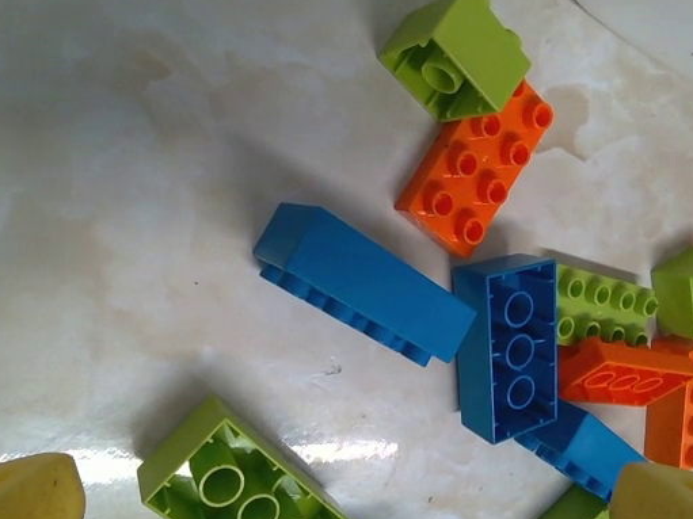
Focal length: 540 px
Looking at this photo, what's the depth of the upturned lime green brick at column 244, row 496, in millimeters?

153 mm or so.

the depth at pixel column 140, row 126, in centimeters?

That's 14.8 cm.

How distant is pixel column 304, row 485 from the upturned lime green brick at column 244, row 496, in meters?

Somewhere around 0.018 m.

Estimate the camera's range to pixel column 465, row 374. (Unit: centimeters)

The depth is 19.7 cm.

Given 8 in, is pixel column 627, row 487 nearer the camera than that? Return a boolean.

True

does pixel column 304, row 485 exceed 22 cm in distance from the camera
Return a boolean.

False

